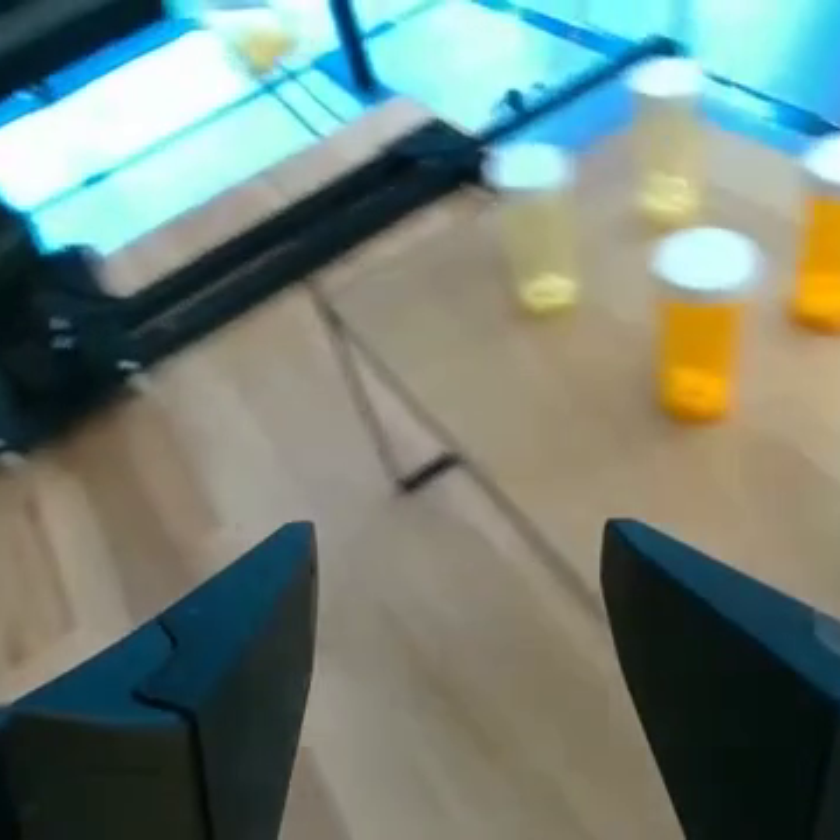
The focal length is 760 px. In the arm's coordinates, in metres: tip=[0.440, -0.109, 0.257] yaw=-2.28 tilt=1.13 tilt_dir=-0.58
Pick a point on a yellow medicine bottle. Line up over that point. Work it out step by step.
Yellow medicine bottle: pixel (708, 260)
Where the gripper would land: below the image
Gap right in the image ≈ 0.064 m
Gap up in the image ≈ 0.114 m
Image right, in the arm's axes = (cos(yaw), sin(yaw)) = (cos(-2.28), sin(-2.28)) = (-0.651, -0.759)
Image up, in the arm's axes = (-sin(yaw), cos(yaw)) = (0.759, -0.651)
Move = gap right × image right + gap up × image up = 0.064 × (-0.651, -0.759) + 0.114 × (0.759, -0.651) = (0.045, -0.123) m
Target = tip + move = (0.440, -0.109) + (0.045, -0.123) = (0.485, -0.232) m
Distance to move = √(0.045² + (-0.123)²) = 0.131 m
Already lined up (within 0.02 m)? 0.131 ≥ 0.02, so no
